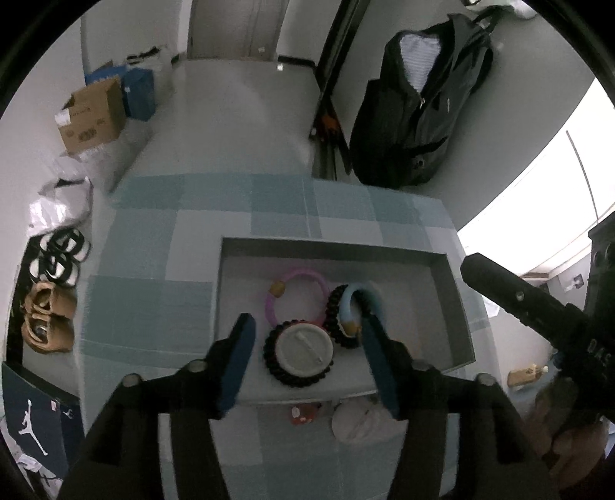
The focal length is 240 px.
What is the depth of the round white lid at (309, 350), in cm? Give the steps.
Actual span ≈ 4.0 cm
Edge pixels: (275, 350), (333, 350)
Apparent span = 333 - 275 = 58 px
Distance from the camera = focal length * actual span / apparent span = 240 * 4.0 / 58 = 16.6 cm
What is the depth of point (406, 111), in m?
0.355
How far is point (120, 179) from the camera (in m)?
0.662
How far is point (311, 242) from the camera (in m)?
0.153
